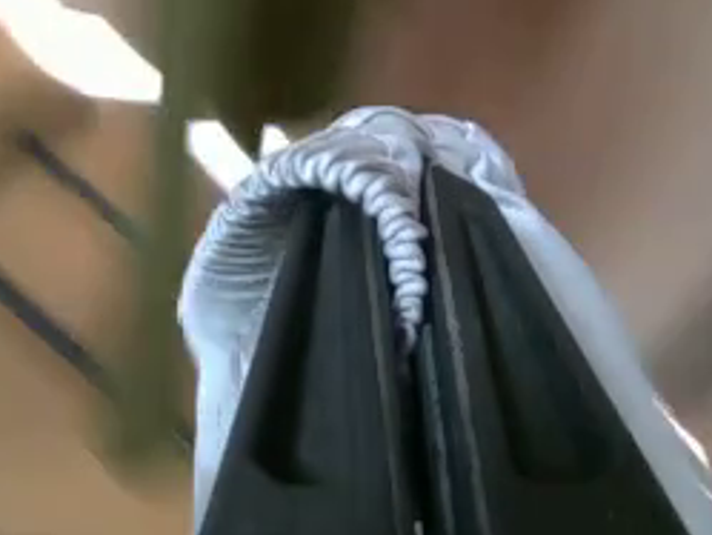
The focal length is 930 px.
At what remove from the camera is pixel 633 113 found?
2.534ft

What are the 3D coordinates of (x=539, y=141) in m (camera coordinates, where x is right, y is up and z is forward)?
(0.164, 0.114, 0.841)

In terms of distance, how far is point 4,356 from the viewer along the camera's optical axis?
0.903 meters

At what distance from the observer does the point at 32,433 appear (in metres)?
0.874

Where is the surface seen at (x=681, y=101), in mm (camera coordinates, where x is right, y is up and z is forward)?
(259, 133, 745)

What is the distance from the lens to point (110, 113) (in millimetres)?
1075

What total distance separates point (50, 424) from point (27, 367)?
0.064 m

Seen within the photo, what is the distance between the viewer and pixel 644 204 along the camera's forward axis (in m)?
0.833

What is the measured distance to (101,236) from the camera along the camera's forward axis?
0.992m

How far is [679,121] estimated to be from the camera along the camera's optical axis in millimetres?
757

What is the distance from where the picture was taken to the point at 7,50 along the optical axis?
43.02 inches

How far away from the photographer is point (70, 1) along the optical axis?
1023 mm

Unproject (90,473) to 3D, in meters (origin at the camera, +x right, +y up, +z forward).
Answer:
(-0.249, -0.192, 0.869)
